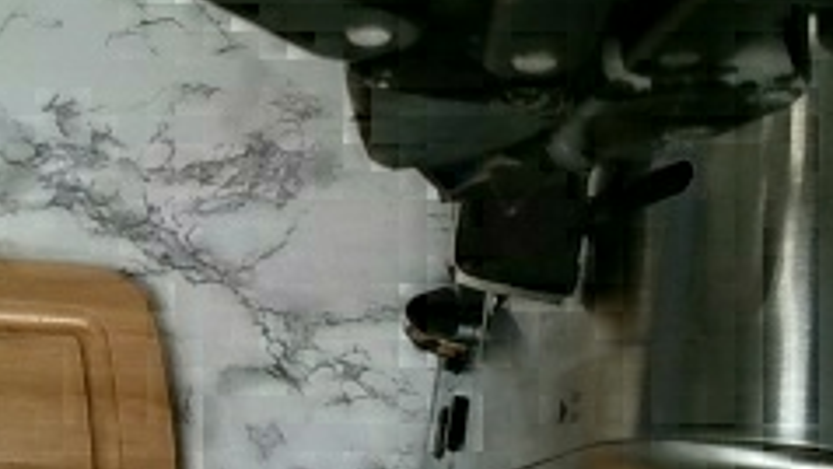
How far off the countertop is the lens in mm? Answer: 356
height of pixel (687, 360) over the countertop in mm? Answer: 168
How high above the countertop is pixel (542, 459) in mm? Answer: 129
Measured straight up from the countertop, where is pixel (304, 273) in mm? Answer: 0
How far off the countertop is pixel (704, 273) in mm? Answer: 170
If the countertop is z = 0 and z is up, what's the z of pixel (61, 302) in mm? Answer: 18
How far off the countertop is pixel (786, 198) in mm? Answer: 180
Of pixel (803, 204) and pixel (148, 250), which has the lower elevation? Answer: pixel (148, 250)
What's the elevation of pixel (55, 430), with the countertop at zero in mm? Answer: 18
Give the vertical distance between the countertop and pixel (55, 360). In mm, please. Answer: 19
